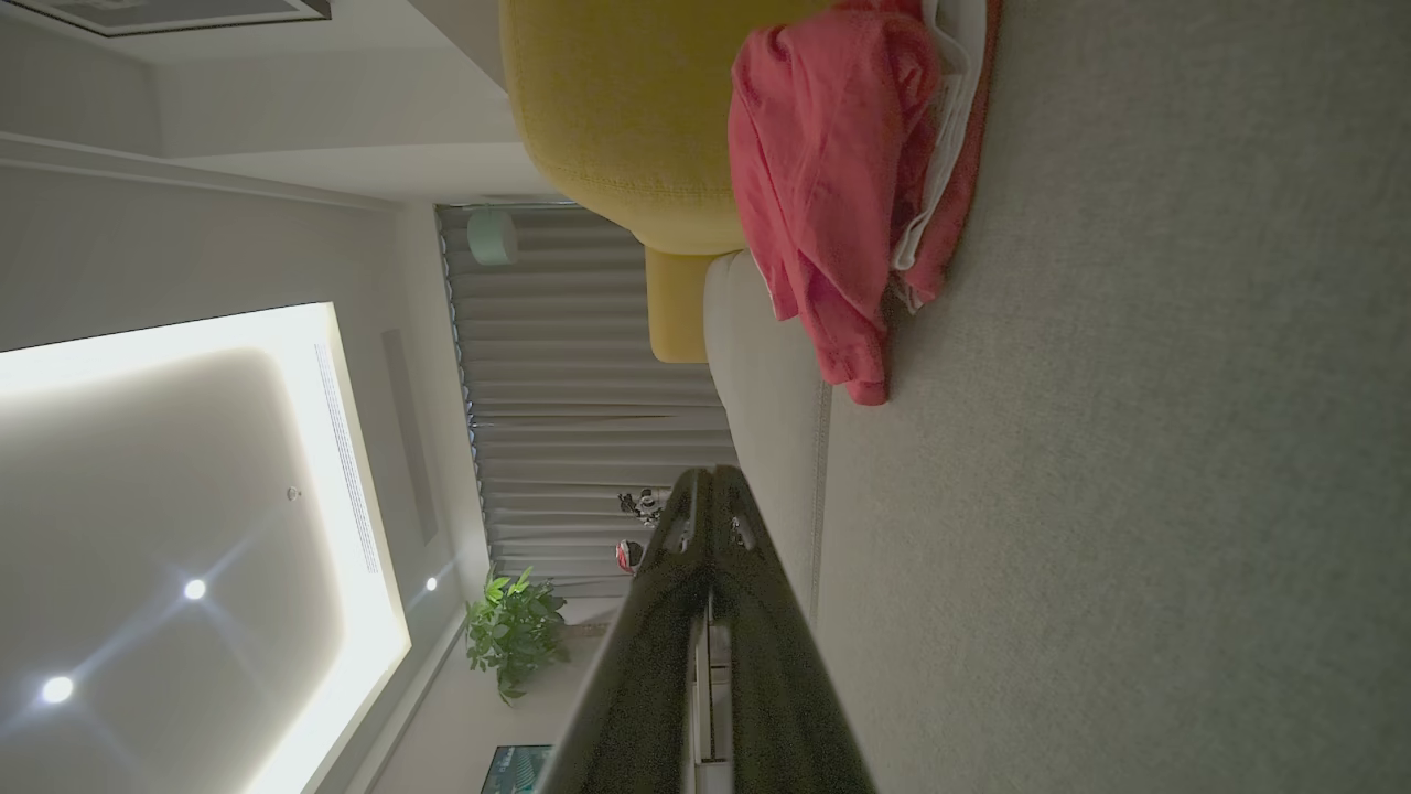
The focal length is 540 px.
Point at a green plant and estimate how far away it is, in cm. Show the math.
Pixel: (512, 619)
Edge pixels: (470, 661), (556, 596)
Apparent size = √((556 − 470)² + (661 − 596)²) = 108 px
Physical size ≈ 67.2 cm
Distance = focal length × physical size ÷ apparent size = 540 × 67.2 ÷ 108 = 336.0 cm
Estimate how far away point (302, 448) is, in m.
2.604
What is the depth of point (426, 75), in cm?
160.7
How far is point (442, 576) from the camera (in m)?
4.017
